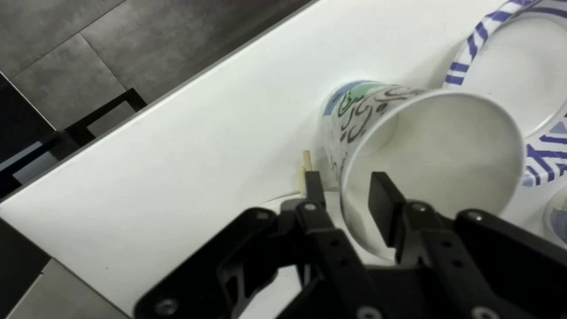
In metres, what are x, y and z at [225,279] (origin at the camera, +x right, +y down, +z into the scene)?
(-0.017, 0.033, 0.091)

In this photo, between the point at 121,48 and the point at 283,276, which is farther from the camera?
the point at 121,48

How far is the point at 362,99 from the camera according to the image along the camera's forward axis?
0.176 metres

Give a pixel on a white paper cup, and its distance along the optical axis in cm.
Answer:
(376, 106), 15.3 cm

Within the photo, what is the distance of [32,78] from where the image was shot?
1098 mm

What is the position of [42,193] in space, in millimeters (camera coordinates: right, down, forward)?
(-189, 26, 253)

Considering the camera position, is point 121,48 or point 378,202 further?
point 121,48

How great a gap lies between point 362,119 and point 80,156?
21.1 centimetres

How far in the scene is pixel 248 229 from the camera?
0.111 m

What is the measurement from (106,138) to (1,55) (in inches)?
46.60

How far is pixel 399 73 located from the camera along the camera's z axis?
0.239m

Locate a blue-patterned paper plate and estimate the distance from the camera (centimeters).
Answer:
(461, 66), 20.8 centimeters

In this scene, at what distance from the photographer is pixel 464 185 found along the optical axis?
0.560 ft

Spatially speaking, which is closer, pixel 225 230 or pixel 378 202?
pixel 225 230

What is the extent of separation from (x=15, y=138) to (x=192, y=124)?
1225mm

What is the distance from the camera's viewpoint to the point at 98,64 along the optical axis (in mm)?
1099

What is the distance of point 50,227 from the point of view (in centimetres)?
26.5

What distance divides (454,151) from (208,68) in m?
0.166

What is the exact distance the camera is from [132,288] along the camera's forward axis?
0.970 ft
